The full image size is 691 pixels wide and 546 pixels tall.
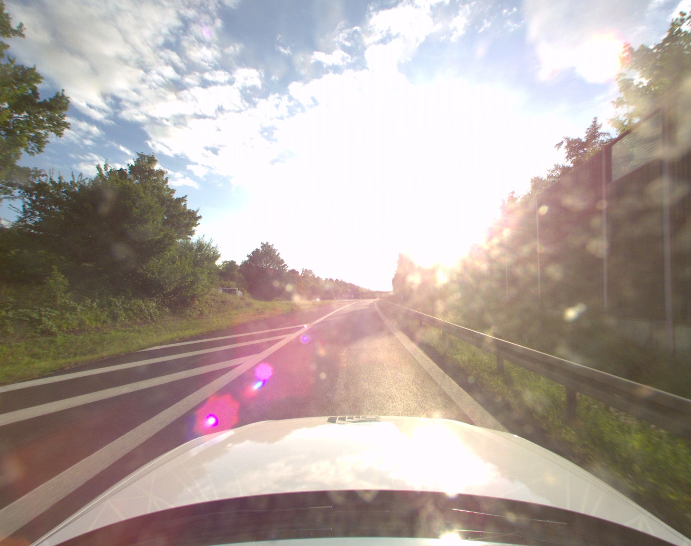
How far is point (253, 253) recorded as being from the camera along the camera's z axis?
40.7 meters

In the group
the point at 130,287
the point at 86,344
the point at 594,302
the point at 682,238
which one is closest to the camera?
the point at 682,238

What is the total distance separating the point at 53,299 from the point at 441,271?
143ft

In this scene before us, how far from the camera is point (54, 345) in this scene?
952 cm

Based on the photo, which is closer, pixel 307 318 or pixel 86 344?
pixel 86 344

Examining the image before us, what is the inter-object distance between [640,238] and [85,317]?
16243mm

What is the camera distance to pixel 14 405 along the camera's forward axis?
4.40 m

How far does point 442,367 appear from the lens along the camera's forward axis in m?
6.50

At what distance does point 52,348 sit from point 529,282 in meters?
16.1

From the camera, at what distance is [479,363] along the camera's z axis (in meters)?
6.42

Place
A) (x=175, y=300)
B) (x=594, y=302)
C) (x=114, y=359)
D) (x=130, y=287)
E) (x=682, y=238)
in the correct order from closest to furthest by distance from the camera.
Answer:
(x=682, y=238) < (x=114, y=359) < (x=594, y=302) < (x=130, y=287) < (x=175, y=300)

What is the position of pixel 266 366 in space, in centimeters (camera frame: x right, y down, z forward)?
(-166, 194, 677)

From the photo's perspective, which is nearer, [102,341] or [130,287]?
[102,341]

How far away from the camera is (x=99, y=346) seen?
10376mm

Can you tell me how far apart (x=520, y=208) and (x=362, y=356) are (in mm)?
10499

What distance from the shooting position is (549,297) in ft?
36.2

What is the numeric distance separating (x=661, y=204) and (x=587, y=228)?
267 cm

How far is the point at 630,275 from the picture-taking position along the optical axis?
703 cm

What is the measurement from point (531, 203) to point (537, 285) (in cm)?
320

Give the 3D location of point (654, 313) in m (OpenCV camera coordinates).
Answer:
(5.82, 0.77, 6.04)

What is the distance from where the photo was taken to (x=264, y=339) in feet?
35.1

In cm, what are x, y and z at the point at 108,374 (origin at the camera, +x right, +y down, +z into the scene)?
(-452, 193, 617)

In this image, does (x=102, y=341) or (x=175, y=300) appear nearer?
(x=102, y=341)
